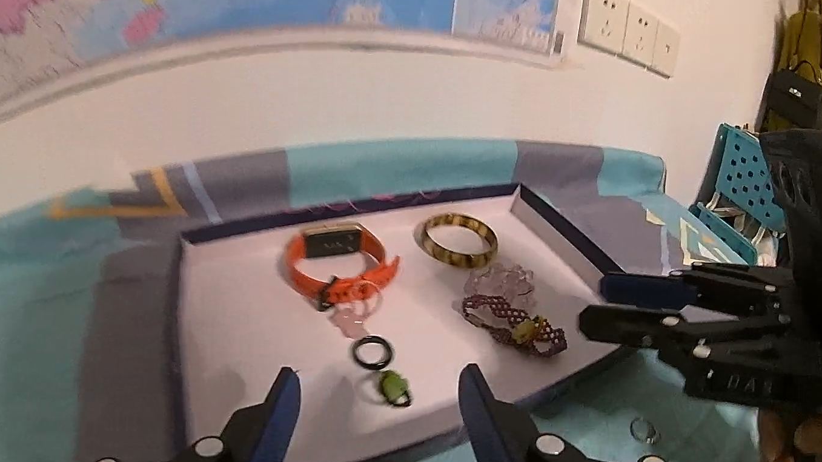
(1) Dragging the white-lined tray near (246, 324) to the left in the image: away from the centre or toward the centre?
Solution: away from the centre
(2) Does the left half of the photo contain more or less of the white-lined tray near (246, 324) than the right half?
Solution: more
